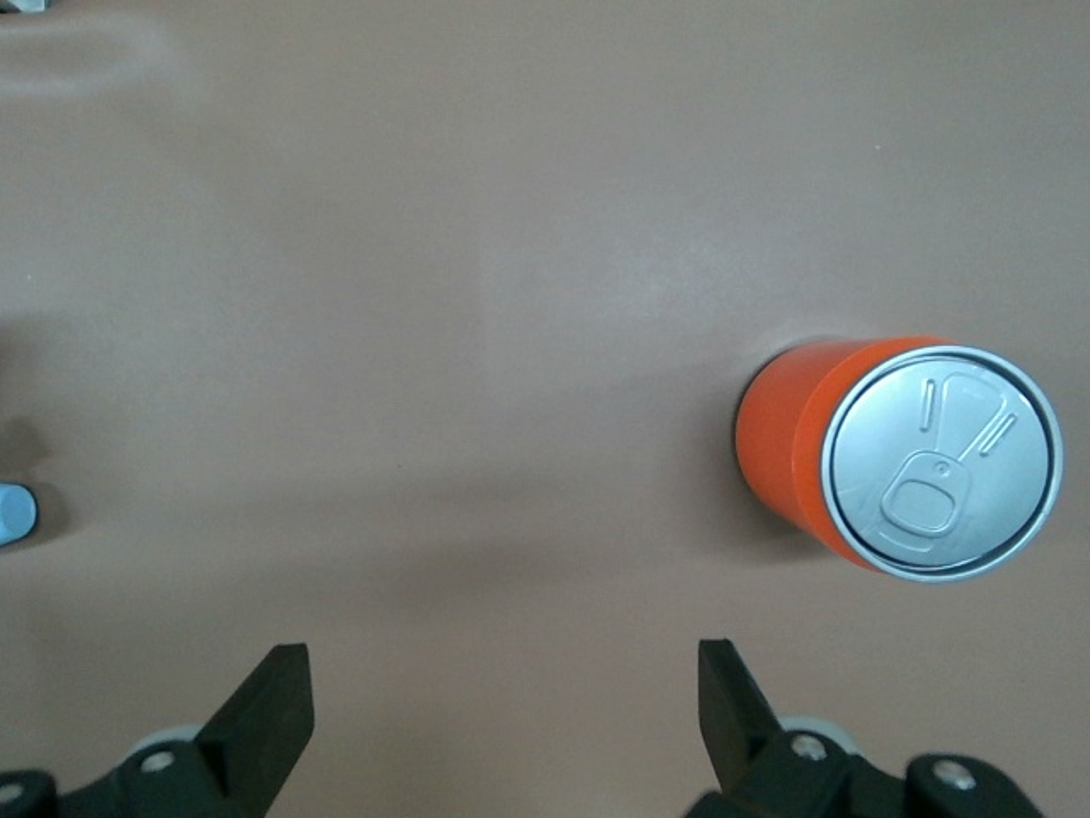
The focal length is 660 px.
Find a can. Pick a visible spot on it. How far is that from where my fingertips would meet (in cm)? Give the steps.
Where the fingertips would meet: at (505, 651), depth ≈ 16.4 cm
Can: at (906, 450), depth ≈ 45.3 cm
Forward = object depth - fingertip depth = 45.3 - 16.4 = 28.9 cm
Right of the fingertips ≈ 25.8 cm
Down from the fingertips ≈ -3.3 cm
Straight-line distance = √(forward² + right² + down²) = √(28.9² + 25.8² + (-3.3)²) = 38.9 cm
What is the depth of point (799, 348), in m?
0.630
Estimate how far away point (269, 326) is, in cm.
65.8
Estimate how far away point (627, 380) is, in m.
0.652
